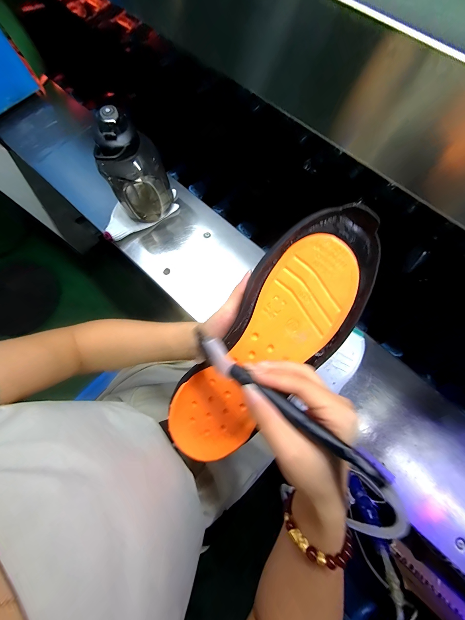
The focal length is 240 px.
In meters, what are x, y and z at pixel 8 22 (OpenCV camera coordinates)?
(-0.594, -0.760, 0.629)

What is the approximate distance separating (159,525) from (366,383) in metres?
0.45

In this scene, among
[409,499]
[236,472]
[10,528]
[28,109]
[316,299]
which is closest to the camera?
[10,528]

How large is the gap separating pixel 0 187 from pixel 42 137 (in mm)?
296

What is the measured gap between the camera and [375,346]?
51.6 cm

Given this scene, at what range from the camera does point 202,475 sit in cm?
33.9

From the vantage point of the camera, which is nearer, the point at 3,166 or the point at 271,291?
the point at 271,291

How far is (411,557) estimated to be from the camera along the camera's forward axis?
0.50m

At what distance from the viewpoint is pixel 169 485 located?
23.7cm

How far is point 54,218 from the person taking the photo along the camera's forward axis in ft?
3.12

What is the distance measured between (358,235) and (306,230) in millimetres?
50

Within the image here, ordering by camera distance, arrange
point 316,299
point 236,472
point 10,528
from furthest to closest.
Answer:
point 236,472 → point 316,299 → point 10,528

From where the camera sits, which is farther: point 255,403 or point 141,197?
point 141,197

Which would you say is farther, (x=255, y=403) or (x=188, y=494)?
(x=188, y=494)

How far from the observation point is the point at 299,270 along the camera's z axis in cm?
25.2

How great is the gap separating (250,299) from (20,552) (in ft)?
0.78

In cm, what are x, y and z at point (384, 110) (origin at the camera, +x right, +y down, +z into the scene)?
(32.6, -42.9, 50.9)

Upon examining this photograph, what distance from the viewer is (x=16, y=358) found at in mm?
238

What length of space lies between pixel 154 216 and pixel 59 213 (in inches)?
25.10

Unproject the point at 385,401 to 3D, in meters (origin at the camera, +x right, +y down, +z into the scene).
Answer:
(0.312, 0.187, 0.485)

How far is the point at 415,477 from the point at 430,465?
35 mm

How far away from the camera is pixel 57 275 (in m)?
1.41

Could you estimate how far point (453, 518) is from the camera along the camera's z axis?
42.6 centimetres
